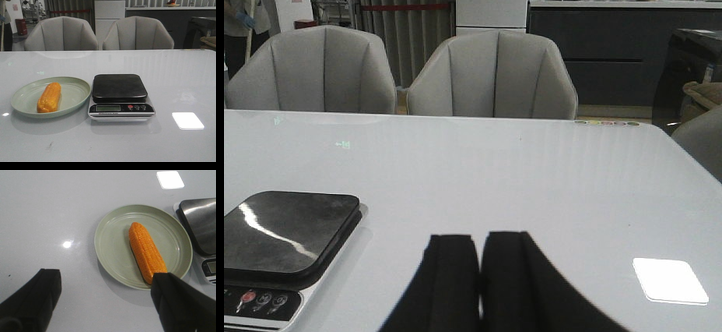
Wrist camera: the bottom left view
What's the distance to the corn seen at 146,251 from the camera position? roughly 30.6 cm
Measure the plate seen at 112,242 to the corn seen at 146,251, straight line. roughly 7.8 cm
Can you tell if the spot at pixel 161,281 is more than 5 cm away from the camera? yep
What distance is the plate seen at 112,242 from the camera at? roughly 34.9 cm
